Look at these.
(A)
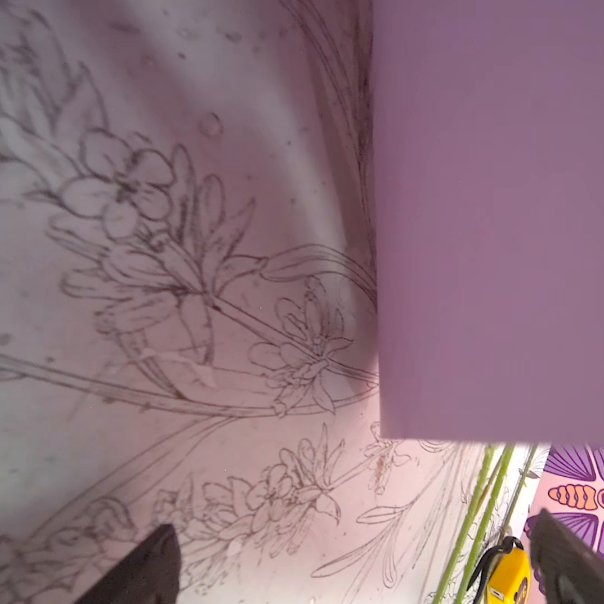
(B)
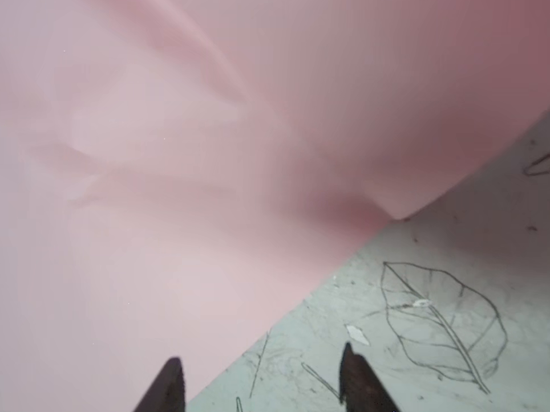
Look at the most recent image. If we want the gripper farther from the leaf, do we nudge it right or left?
left
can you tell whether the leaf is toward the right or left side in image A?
left
